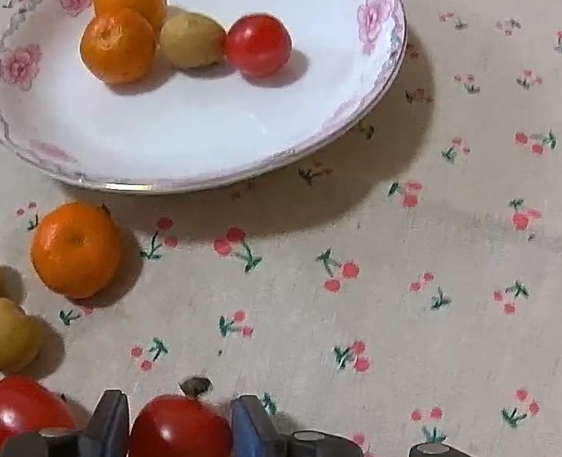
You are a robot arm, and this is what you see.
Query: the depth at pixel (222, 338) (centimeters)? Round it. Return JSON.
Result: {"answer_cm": 19}
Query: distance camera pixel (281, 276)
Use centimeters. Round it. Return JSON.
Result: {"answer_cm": 20}
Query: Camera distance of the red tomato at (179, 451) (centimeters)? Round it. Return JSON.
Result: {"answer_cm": 12}
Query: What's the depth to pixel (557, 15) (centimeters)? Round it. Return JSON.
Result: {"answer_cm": 27}
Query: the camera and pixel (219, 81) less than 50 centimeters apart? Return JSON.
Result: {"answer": true}
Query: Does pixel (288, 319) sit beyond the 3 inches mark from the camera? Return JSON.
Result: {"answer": true}
